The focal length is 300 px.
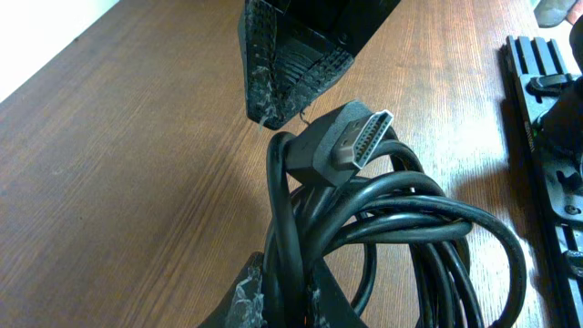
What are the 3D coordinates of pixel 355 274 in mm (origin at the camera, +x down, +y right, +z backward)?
(102, 59, -274)

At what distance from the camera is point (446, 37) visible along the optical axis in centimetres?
47.2

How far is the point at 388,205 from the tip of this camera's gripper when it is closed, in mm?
40

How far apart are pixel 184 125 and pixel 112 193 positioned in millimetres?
123

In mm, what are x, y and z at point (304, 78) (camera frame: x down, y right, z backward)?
(-41, 6, -142)

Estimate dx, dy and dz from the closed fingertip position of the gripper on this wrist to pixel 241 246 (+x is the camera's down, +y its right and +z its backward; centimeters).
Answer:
(4.9, -5.0, -20.2)

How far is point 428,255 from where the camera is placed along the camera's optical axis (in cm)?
11.7

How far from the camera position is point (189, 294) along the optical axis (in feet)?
0.900

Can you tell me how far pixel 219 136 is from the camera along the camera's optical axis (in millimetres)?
385

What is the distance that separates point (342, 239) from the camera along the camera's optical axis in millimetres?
96

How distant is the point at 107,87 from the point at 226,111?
0.707 ft

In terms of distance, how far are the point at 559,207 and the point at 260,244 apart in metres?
0.282

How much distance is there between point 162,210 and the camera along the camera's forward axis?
0.328 meters

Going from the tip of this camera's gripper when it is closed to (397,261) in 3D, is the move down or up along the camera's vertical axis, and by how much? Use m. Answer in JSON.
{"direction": "down", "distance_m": 0.058}

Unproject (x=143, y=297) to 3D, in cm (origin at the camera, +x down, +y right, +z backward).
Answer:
(12.5, -14.0, -27.6)

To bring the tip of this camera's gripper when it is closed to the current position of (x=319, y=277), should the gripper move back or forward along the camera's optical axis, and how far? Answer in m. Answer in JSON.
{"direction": "back", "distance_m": 0.020}

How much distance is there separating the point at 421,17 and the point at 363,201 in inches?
21.04

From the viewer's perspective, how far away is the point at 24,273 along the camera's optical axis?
30.0cm

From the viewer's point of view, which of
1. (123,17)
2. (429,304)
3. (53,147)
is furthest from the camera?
(123,17)

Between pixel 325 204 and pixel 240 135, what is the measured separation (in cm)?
30.6

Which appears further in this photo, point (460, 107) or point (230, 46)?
point (230, 46)

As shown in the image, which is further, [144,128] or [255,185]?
[144,128]

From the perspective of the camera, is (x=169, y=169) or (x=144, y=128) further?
(x=144, y=128)

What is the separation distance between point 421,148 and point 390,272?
0.156m

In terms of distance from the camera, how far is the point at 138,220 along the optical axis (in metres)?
0.324

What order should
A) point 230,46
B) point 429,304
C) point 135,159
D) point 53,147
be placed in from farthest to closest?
point 230,46 > point 53,147 > point 135,159 > point 429,304

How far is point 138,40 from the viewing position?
540 millimetres
